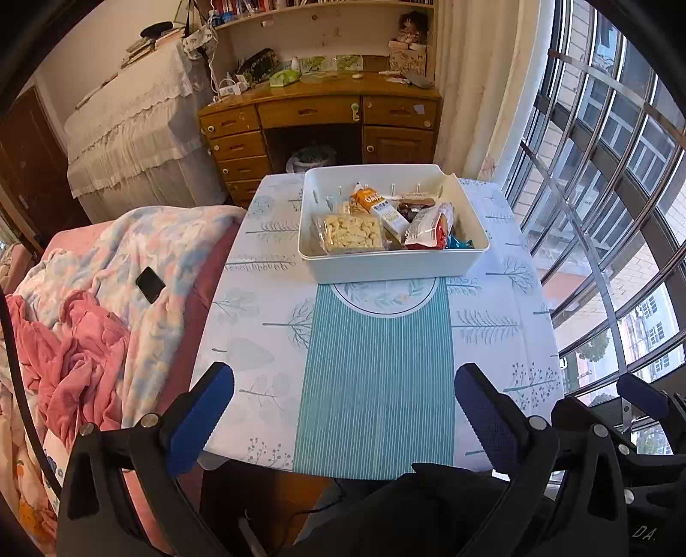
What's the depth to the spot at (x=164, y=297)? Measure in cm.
60.4
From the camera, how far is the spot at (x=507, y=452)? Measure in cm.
6.2
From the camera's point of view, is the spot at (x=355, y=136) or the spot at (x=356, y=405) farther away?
spot at (x=355, y=136)
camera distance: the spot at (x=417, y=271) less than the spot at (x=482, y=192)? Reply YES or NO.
YES
